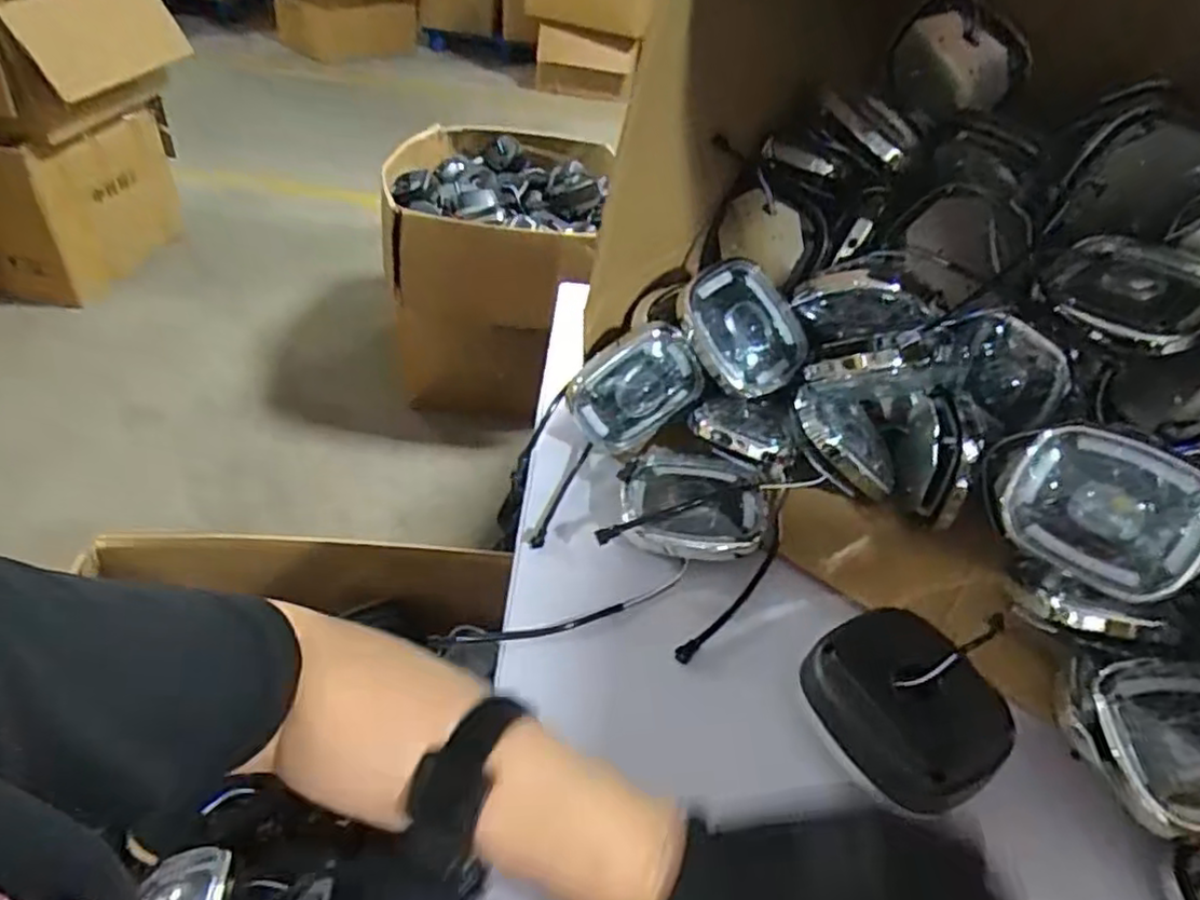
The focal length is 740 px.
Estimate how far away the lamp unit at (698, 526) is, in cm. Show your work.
Edge pixels: (620, 505), (769, 505)
True size ≈ 12.1 cm
Size in the image = 769 - 620 = 149 px
Distance from the camera = focal length × true size / size in the image = 740 × 12.1 / 149 = 60.1 cm
